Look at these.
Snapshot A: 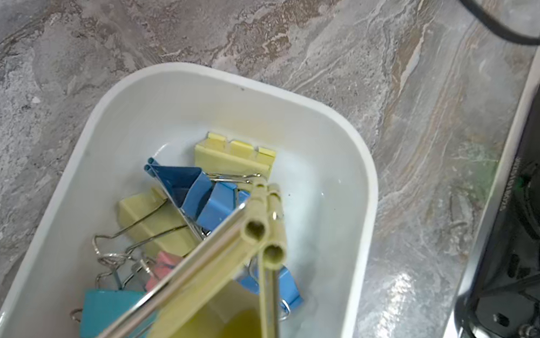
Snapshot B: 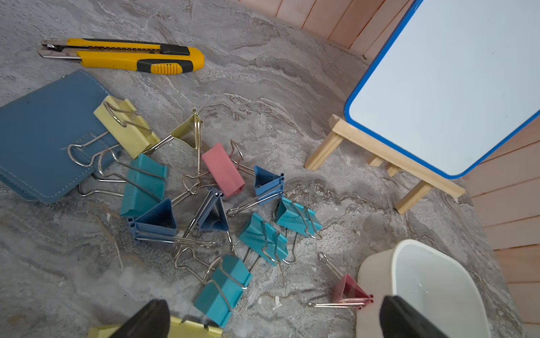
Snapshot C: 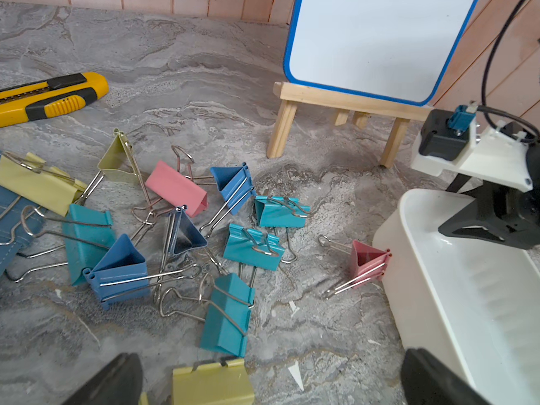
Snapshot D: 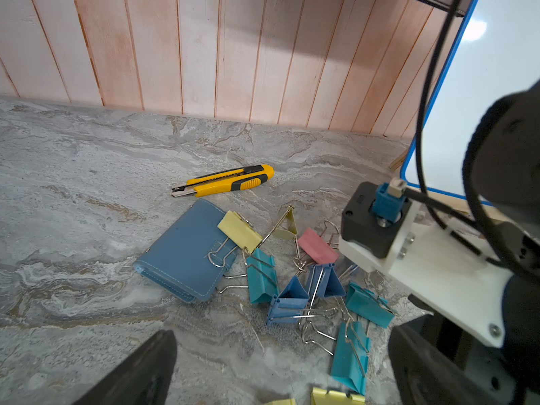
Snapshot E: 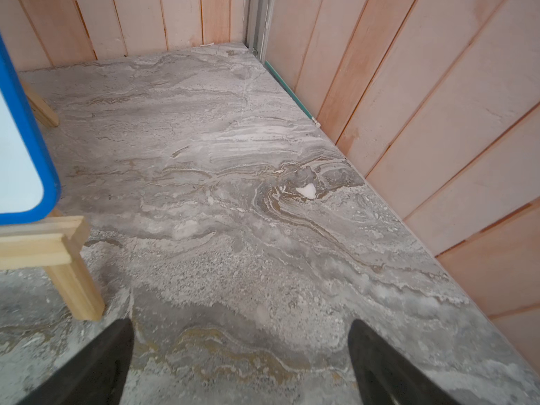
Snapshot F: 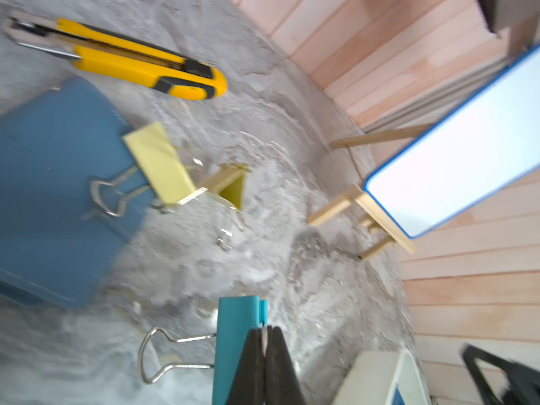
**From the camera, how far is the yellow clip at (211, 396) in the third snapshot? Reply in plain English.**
Depth: 17.4 cm.

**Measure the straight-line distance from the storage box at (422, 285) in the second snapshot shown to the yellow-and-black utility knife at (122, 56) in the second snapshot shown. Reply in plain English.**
Around 48.0 cm.

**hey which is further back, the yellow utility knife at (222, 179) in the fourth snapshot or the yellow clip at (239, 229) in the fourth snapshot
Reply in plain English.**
The more distant is the yellow utility knife.

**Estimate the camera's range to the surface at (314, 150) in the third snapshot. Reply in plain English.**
Close to 36.8 cm.

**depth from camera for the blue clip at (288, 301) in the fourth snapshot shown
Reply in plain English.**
It's 20.0 cm away.

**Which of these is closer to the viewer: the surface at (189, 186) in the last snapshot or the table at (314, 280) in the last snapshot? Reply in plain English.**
The surface at (189, 186) in the last snapshot.

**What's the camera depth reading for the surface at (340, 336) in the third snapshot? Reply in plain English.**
Estimated at 24.5 cm.

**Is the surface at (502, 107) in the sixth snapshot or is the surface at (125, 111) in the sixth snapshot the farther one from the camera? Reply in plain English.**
Looks like the surface at (502, 107) in the sixth snapshot.

